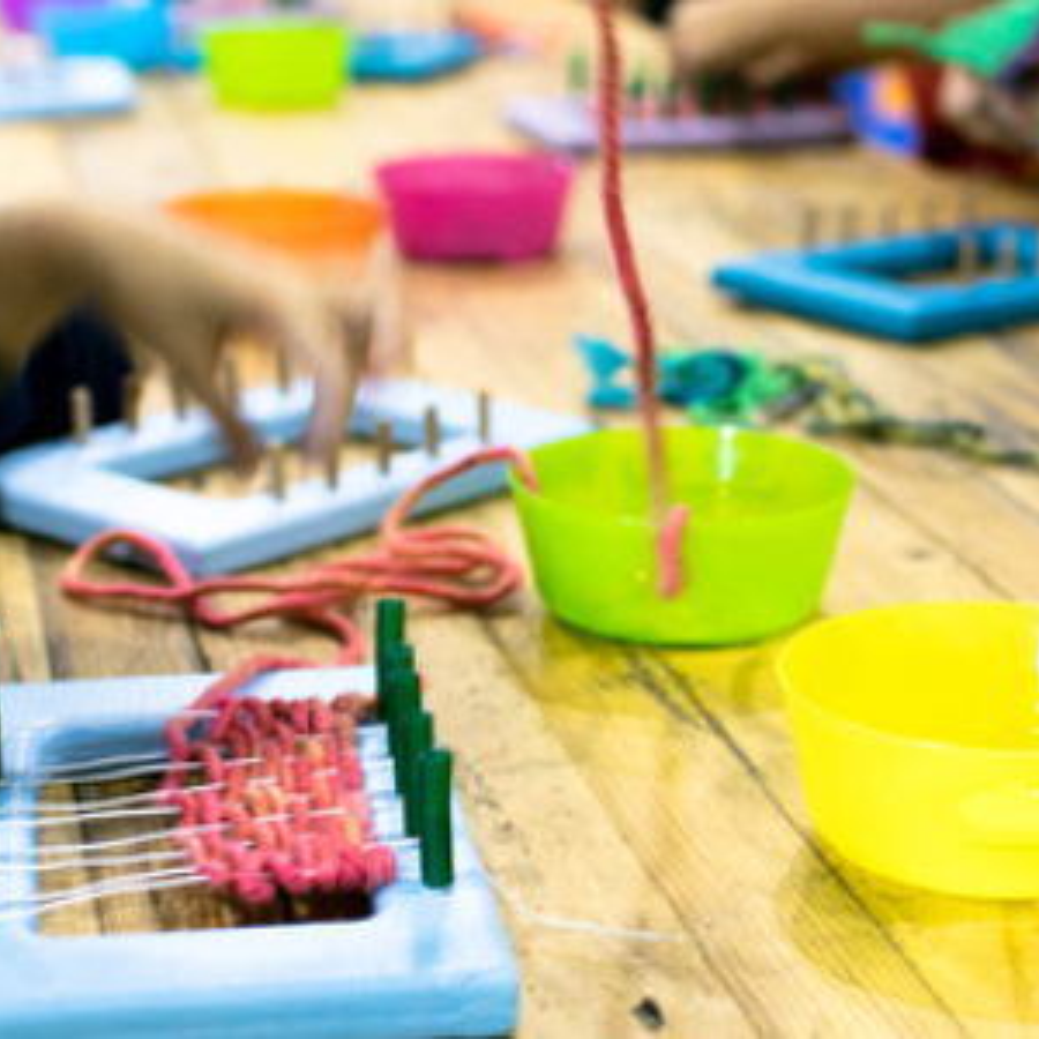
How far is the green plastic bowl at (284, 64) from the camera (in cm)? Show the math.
Endpoints: (203, 64), (347, 64)
Real span: about 14.8 cm
Span in the image = 347 - 203 = 144 px
Focal length: about 1900 px
Depth = focal length * real span / span in the image = 1900 * 14.8 / 144 = 195.3 cm
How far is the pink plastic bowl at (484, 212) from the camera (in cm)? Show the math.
Endpoints: (376, 180), (572, 178)
Real span: about 14.5 cm
Span in the image = sqrt((572 - 376)^2 + (180 - 178)^2) = 196 px
Depth = focal length * real span / span in the image = 1900 * 14.5 / 196 = 140.6 cm
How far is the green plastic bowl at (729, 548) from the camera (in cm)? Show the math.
Endpoints: (510, 493), (853, 493)
Real span: about 14.7 cm
Span in the image = 853 - 510 = 343 px
Depth = focal length * real span / span in the image = 1900 * 14.7 / 343 = 81.4 cm
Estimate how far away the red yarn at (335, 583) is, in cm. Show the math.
Endpoints: (61, 590), (535, 482)
Real span: about 22.3 cm
Span in the image = sqrt((535 - 61)^2 + (590 - 482)^2) = 486 px
Depth = focal length * real span / span in the image = 1900 * 22.3 / 486 = 87.2 cm
